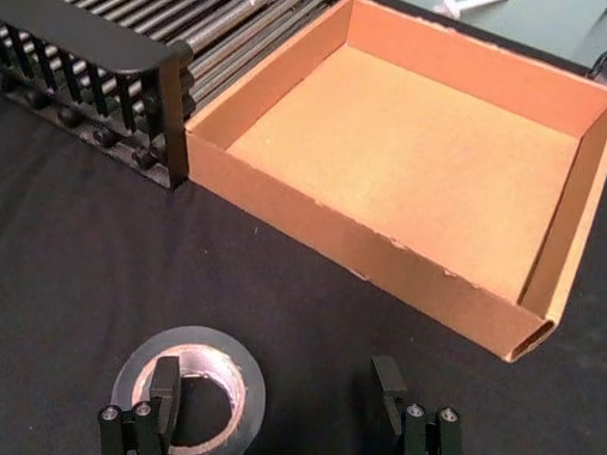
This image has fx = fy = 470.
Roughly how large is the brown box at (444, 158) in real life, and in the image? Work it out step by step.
Actual span ≈ 20.2 cm
Opposite edges: (269, 57), (585, 240)
Span in pixels = sqrt((585 - 269)^2 + (240 - 57)^2) = 365 px
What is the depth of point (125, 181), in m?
0.281
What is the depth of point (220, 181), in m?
0.266
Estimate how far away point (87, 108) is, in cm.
29.2
